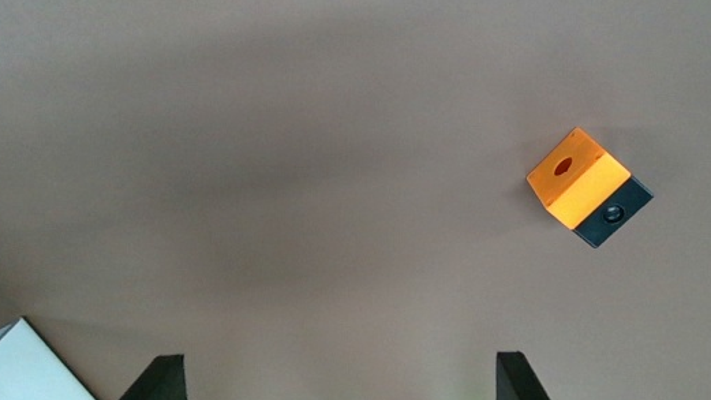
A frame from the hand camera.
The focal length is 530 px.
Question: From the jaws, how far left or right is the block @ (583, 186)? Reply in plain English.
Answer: Something like 19.3 cm to the right.

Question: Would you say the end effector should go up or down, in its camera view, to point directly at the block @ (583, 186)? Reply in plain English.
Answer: In the picture, up.

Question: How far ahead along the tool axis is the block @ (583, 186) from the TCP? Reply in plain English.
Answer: Close to 29.2 cm.

